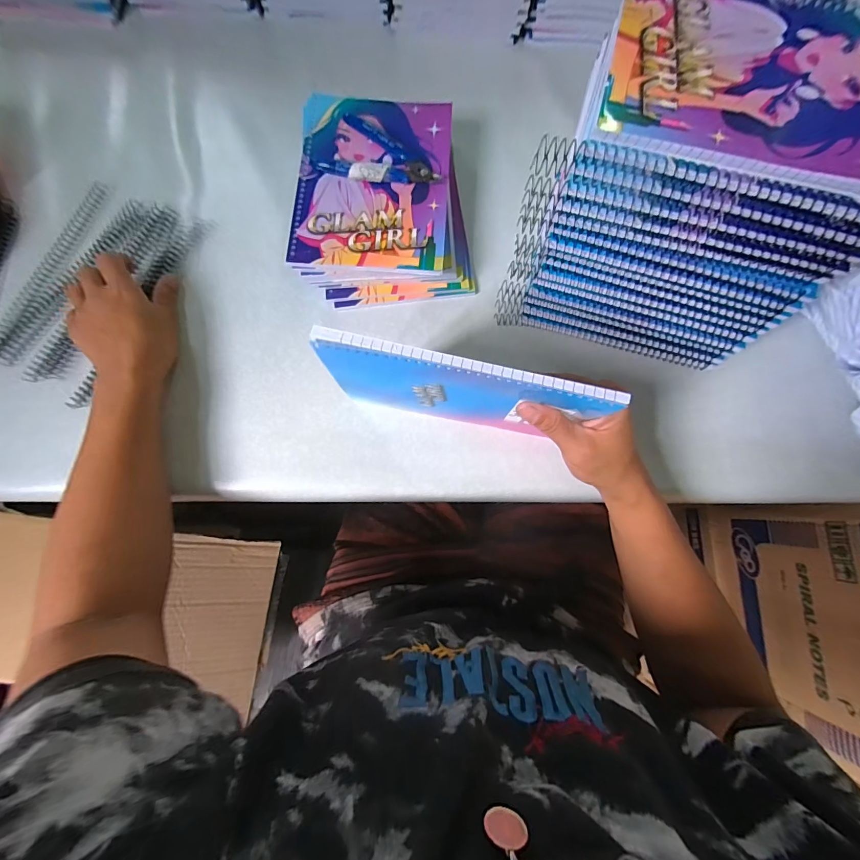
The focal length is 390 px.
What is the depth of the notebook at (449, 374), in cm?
28.6
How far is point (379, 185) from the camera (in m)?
0.38
